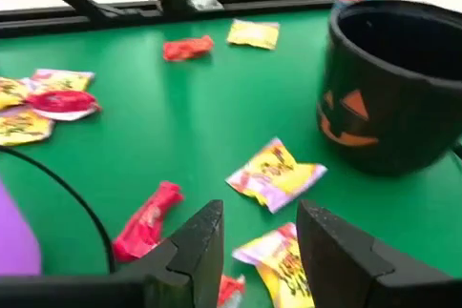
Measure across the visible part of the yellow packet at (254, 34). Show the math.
Actual size: about 8.7 cm
Edges: (229, 32), (277, 36)
Size in pixels = sqrt((277 - 229)^2 + (36 - 32)^2) = 48 px
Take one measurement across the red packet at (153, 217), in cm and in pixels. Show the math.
Actual size: about 8.6 cm
Edges: (121, 261), (177, 186)
Size in pixels = sqrt((177 - 121)^2 + (261 - 186)^2) = 94 px
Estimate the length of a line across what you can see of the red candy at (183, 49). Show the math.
Actual size: about 7.9 cm
Edges: (164, 53), (212, 44)
Size in pixels = sqrt((212 - 164)^2 + (53 - 44)^2) = 49 px
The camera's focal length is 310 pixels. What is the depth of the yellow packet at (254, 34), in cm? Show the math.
Depth = focal length * actual size / size in pixels = 310 * 8.7 / 48 = 56.2 cm
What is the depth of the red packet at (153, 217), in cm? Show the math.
Depth = focal length * actual size / size in pixels = 310 * 8.6 / 94 = 28.4 cm
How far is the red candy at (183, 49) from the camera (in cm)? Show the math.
Depth = focal length * actual size / size in pixels = 310 * 7.9 / 49 = 50.0 cm
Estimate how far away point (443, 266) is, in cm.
27.7
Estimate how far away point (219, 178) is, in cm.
33.4
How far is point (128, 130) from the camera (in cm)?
37.8
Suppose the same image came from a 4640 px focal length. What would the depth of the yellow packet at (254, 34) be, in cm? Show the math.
Depth = focal length * actual size / size in pixels = 4640 * 8.7 / 48 = 841.0 cm
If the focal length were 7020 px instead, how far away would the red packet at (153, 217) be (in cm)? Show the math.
Depth = focal length * actual size / size in pixels = 7020 * 8.6 / 94 = 642.3 cm
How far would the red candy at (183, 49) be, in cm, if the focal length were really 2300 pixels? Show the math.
Depth = focal length * actual size / size in pixels = 2300 * 7.9 / 49 = 370.8 cm
